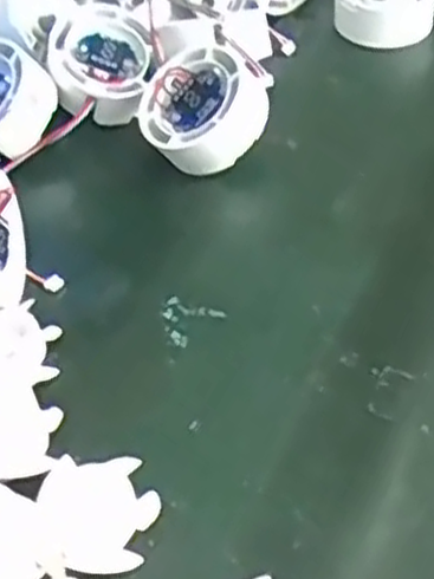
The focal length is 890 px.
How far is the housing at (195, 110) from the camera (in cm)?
40.7
